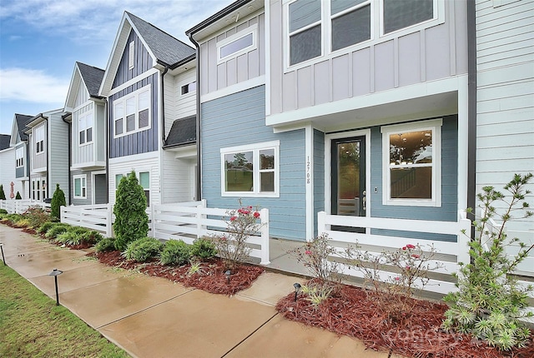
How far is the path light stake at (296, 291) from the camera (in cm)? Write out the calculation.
Endpoints: (295, 282), (296, 301)
Real size: about 24.2 cm
Size in the image = sqrt((296 - 295)^2 + (301 - 282)^2) = 19 px
Focal length: about 240 px
Distance from the camera = focal length * real size / size in the image = 240 * 24.2 / 19 = 305.7 cm
